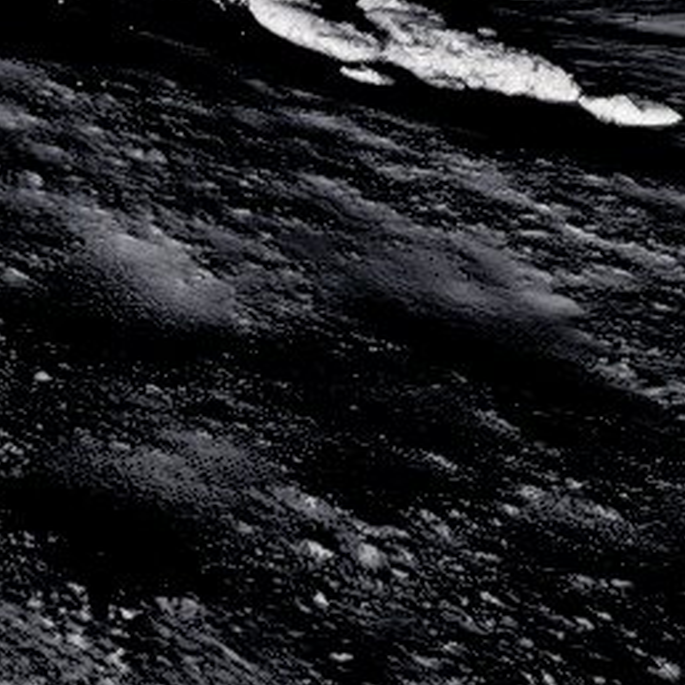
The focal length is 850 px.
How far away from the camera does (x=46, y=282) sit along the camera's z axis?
11.9 feet

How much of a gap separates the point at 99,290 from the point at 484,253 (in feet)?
7.57

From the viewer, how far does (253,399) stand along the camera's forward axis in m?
3.29

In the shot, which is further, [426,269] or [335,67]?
[335,67]

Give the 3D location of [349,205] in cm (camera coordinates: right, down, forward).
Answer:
(3, -85, 512)

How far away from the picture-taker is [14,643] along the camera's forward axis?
2.15m

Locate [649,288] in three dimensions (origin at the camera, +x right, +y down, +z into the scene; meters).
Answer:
(1.72, -0.35, 4.98)

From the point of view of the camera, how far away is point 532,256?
16.6 feet

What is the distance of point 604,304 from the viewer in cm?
473

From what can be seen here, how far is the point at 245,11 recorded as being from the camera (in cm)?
1145

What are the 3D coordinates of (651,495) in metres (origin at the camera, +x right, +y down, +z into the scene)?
(1.10, 0.51, 3.28)

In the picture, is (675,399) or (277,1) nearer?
(675,399)

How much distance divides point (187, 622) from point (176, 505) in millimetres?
441

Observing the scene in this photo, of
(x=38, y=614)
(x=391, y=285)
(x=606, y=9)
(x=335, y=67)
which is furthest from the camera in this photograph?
(x=606, y=9)

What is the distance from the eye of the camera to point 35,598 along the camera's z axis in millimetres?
2279

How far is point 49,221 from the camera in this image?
159 inches

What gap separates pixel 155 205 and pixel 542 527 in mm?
2578

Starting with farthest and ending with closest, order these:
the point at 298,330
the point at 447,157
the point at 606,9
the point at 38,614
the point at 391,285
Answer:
the point at 606,9 → the point at 447,157 → the point at 391,285 → the point at 298,330 → the point at 38,614

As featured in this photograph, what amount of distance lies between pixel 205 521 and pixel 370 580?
51 cm

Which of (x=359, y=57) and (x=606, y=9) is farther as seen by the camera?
(x=606, y=9)

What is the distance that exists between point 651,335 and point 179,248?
2.41 metres

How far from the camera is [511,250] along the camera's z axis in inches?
199

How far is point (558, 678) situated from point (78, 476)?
1.47 meters
